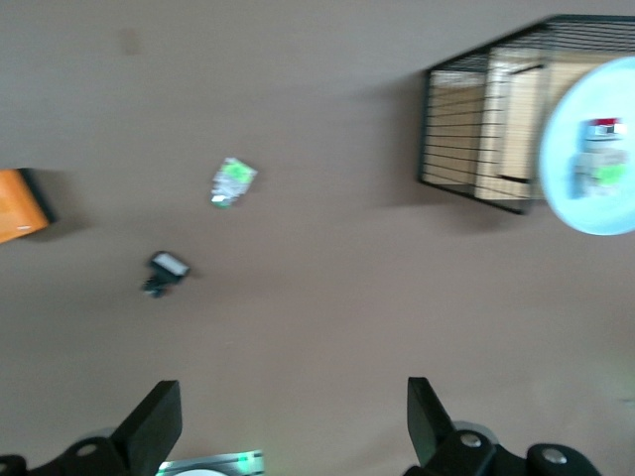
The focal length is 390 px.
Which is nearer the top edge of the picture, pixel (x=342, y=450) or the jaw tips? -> the jaw tips
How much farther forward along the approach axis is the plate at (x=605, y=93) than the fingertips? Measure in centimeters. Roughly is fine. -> 25
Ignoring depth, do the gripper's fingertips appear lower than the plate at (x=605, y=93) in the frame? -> yes
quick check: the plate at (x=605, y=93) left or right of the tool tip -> right
